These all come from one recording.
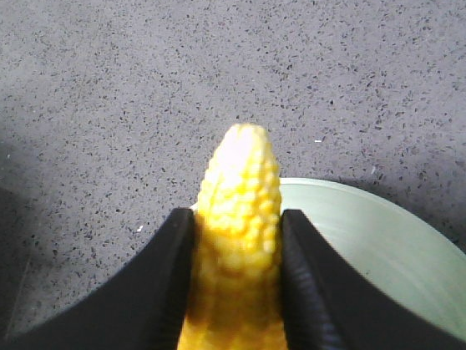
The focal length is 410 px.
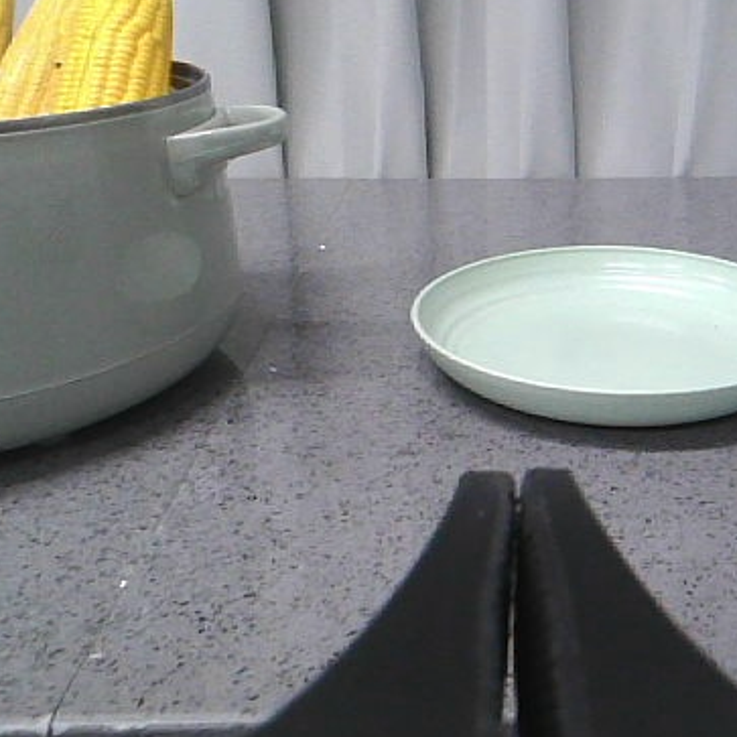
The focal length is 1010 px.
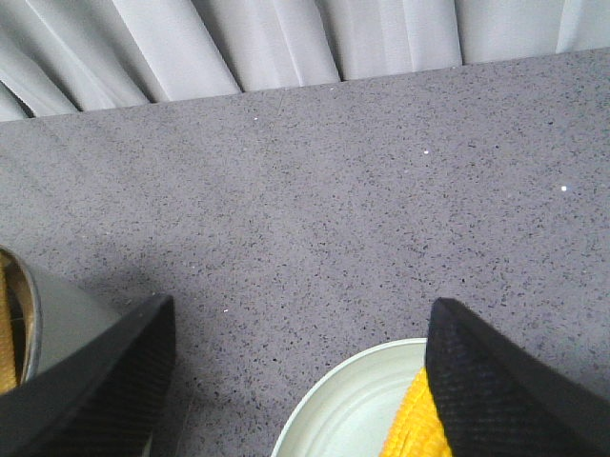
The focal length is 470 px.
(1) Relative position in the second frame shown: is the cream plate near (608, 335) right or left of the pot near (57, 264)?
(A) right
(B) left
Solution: (A) right
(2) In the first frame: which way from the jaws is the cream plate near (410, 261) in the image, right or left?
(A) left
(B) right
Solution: (B) right
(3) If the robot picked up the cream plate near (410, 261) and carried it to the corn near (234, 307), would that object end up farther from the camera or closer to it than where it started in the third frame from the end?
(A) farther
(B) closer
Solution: (B) closer
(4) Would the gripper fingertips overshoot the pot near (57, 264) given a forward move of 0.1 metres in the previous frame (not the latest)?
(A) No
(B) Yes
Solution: (A) No
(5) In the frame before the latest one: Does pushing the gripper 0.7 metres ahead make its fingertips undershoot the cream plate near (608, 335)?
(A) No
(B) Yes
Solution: (A) No
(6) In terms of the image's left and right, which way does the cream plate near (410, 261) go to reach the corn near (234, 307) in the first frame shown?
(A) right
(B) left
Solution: (B) left
